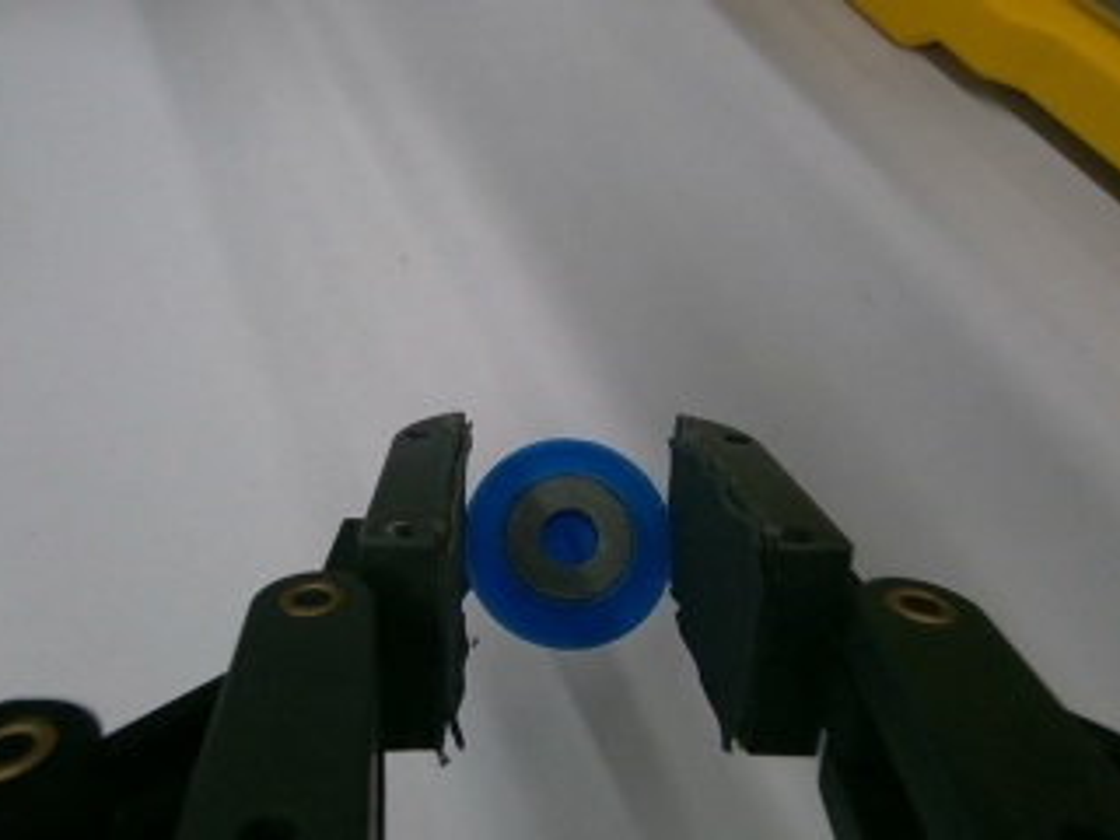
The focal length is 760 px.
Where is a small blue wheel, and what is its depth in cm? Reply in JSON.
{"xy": [568, 540], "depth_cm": 8.7}
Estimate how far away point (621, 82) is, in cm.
20.2
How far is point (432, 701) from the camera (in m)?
0.073
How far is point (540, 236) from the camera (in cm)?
18.0
